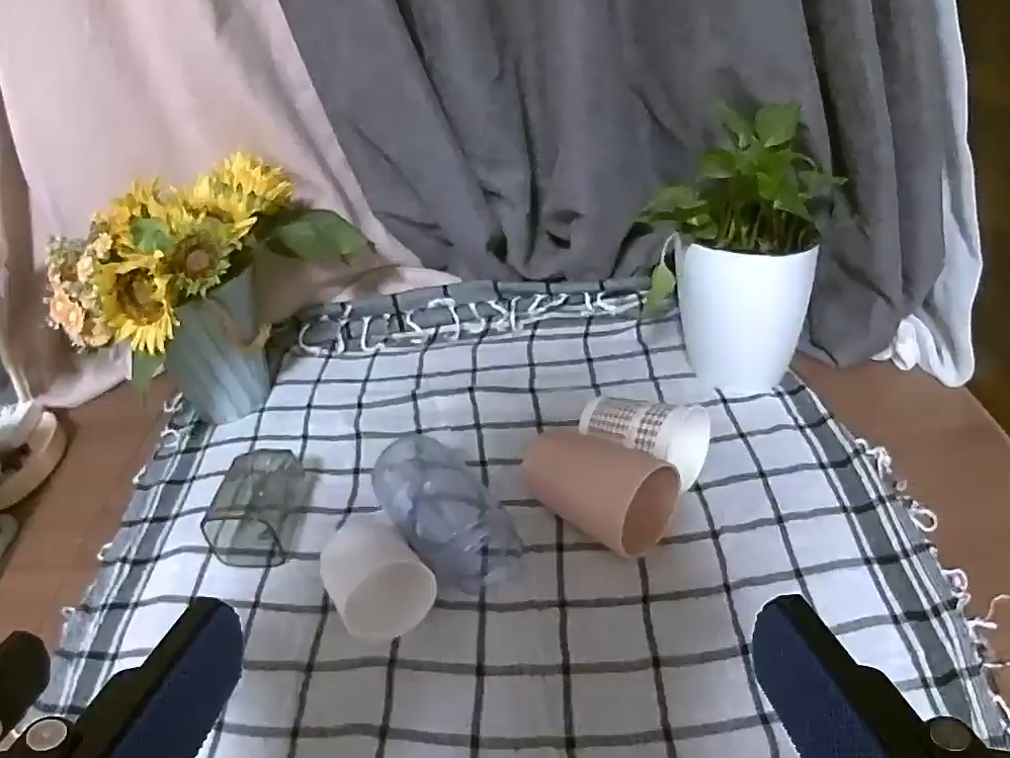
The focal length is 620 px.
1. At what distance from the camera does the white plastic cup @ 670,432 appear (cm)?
45.5 centimeters
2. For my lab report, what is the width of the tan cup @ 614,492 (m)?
0.065 meters
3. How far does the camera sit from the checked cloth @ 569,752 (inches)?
12.9 inches
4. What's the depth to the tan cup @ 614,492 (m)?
0.416 meters
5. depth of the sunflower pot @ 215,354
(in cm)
59.7 centimeters
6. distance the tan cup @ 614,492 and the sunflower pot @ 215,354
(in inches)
16.9 inches
